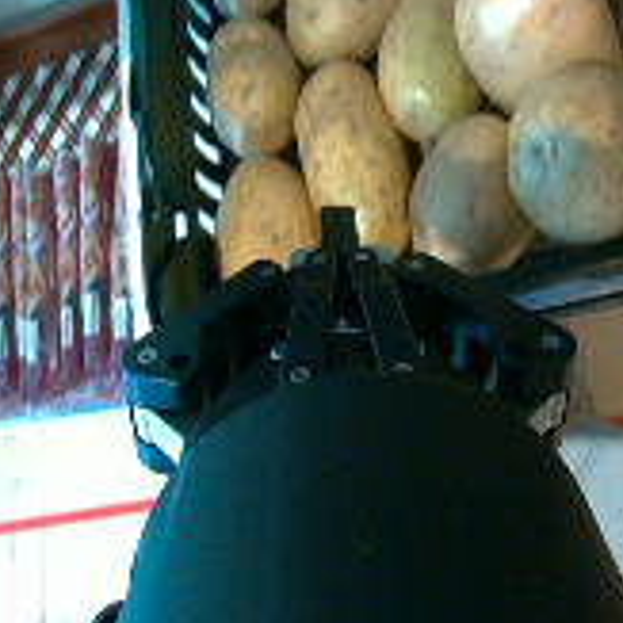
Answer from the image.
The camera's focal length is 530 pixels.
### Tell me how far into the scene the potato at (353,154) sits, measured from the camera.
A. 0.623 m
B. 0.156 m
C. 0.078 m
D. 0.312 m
D. 0.312 m

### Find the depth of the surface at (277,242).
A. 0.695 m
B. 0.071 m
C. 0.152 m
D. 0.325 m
D. 0.325 m

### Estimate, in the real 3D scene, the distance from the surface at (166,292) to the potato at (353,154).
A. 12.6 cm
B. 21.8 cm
A. 12.6 cm

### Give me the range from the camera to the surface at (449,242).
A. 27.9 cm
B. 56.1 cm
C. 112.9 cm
A. 27.9 cm

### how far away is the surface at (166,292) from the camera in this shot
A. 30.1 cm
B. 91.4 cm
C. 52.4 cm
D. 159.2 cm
A. 30.1 cm

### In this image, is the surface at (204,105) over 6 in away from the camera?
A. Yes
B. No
A. Yes

